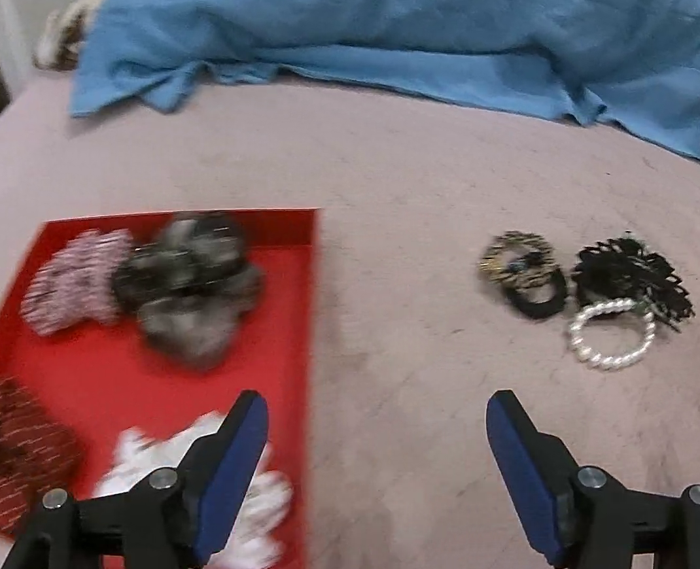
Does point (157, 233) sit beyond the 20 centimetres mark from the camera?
yes
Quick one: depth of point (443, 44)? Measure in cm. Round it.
43
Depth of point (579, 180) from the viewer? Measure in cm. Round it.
34
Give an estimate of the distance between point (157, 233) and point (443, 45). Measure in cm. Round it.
40
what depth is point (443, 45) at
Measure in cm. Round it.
43
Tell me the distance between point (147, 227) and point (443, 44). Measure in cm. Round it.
40
